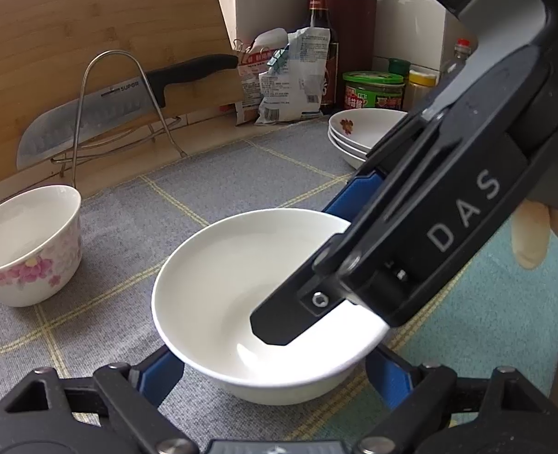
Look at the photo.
> Find the grey checked cloth. Give the pixel, then the depth in centimeters.
119,241, 26.8cm
> Is there a plain white bowl in this image? True or false?
true
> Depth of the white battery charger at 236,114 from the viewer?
not in the image
